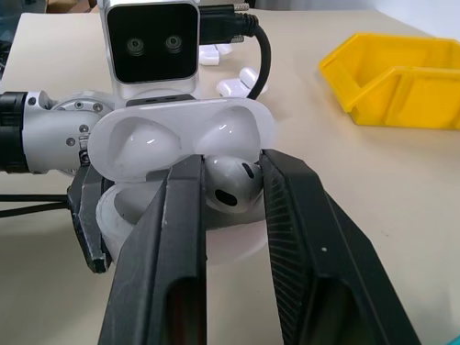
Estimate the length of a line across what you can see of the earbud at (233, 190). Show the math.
True size ≈ 1.6 cm
Endpoints: (233, 157), (233, 213)
Size in pixels = 213 − 157 = 56 px
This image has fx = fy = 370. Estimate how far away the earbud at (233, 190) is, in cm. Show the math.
Distance = focal length × true size ÷ size in pixels = 370 × 1.6 ÷ 56 = 10.6 cm
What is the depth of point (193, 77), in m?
0.195
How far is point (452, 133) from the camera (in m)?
0.433
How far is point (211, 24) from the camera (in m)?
0.186
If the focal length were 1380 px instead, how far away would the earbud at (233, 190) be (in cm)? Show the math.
Distance = focal length × true size ÷ size in pixels = 1380 × 1.6 ÷ 56 = 39.4 cm
